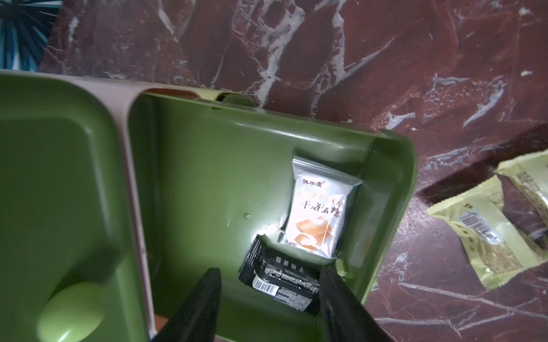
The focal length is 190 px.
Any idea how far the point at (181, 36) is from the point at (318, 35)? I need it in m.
About 0.178 meters.

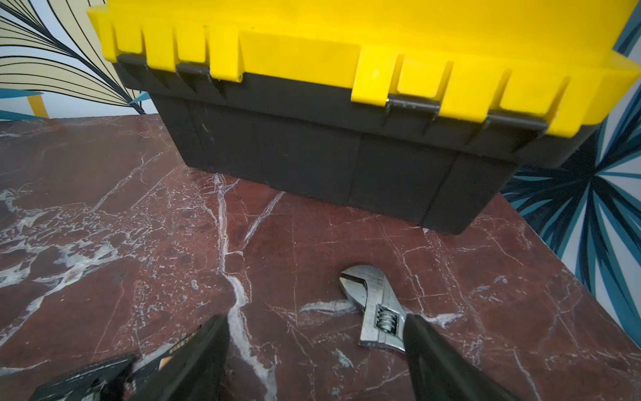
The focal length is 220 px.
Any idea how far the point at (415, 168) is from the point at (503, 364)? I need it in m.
About 0.146 meters.

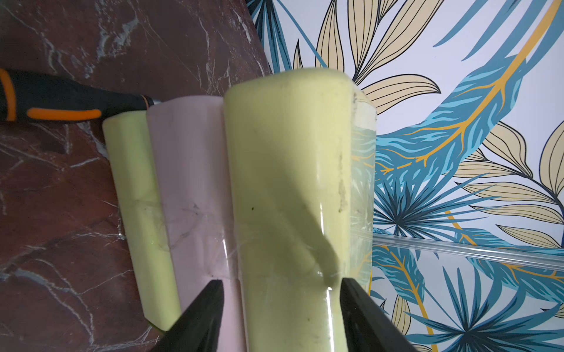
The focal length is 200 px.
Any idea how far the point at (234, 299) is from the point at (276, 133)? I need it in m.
About 0.115 meters.

